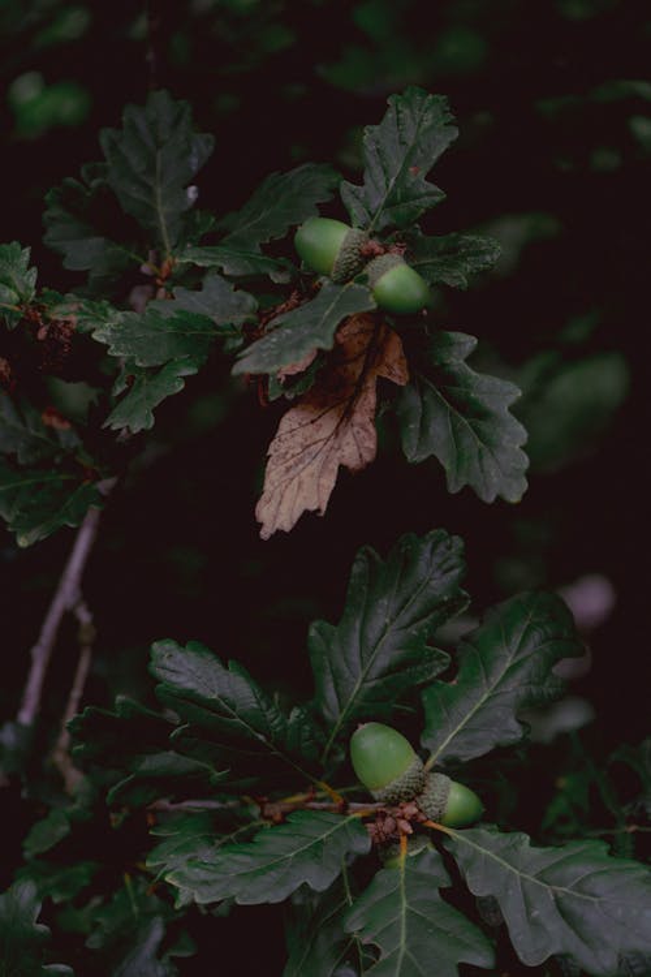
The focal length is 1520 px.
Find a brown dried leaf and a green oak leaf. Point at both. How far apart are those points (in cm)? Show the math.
Brown dried leaf: at (331, 424), depth ~ 43.7 cm
Green oak leaf: at (387, 629), depth ~ 48.0 cm
Difference across the image ~ 6.6 cm
Depth difference = 48.0 - 43.7 = 4.3 cm
Total distance = sqrt(difference across the image**2 + depth difference**2) = sqrt(6.6**2 + 4.3**2) = 7.9 cm
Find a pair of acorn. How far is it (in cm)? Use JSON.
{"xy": [350, 261], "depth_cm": 43.7}
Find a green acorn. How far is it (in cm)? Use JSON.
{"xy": [386, 764], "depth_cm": 45.4}
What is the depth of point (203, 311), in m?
0.45
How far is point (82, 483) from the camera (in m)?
0.51
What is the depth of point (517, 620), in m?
0.49
